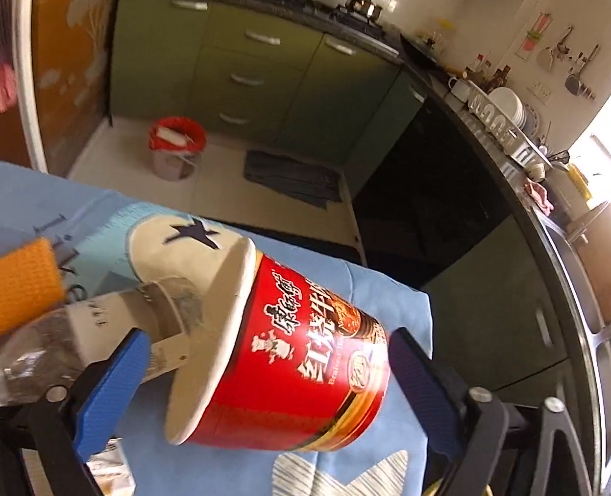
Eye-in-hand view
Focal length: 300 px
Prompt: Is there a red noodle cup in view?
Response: Yes.

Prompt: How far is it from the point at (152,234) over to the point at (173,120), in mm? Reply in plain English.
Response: Around 1168 mm, point to point.

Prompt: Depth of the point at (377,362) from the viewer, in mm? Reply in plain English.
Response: Its depth is about 160 mm.

